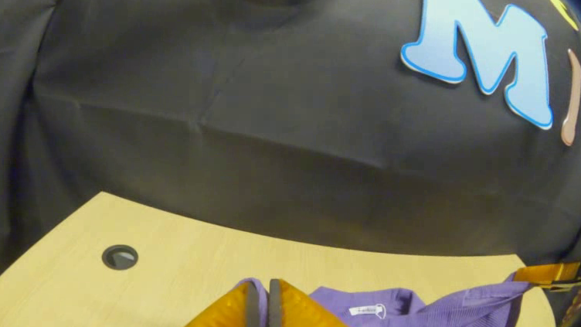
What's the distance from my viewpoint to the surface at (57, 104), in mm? 411 mm
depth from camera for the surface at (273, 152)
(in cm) 41.8 cm
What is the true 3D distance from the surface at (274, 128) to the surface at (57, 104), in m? 0.584 m
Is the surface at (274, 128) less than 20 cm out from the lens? Nope
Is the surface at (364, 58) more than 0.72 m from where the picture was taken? Nope
